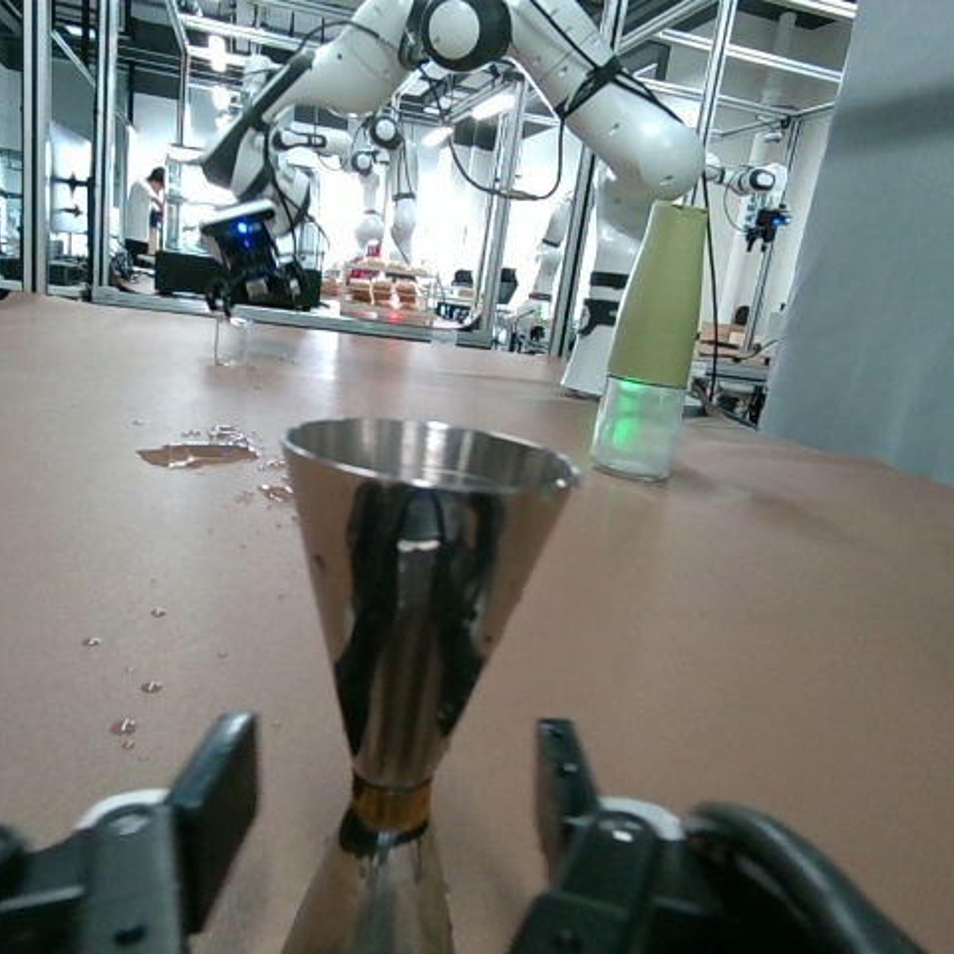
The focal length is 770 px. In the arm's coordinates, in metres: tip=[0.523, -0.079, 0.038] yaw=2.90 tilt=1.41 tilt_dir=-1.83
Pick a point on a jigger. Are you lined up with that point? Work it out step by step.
Jigger: pixel (422, 577)
Spot straight below the gripper: (377, 933)
Gap right in the image ≈ 0.001 m
Gap up in the image ≈ -0.026 m (measured parallel to the ground, though from here the point appears above the landing spot)
Image right, in the arm's axes = (cos(yaw), sin(yaw)) = (cos(2.90), sin(2.90)) = (-0.971, 0.239)
Image up, in the arm's axes = (-sin(yaw), cos(yaw)) = (-0.239, -0.971)
Move = gap right · image right + gap up · image up = 0.001 · (-0.971, 0.239) + (-0.026) · (-0.239, -0.971) = (0.005, 0.025) m
Goal = tip + move = (0.523, -0.079) + (0.005, 0.025) = (0.528, -0.054) m
Distance to move = √(0.005² + 0.025²) = 0.025 m
Lined up (within 0.02 m)? 0.025 ≥ 0.02, so no
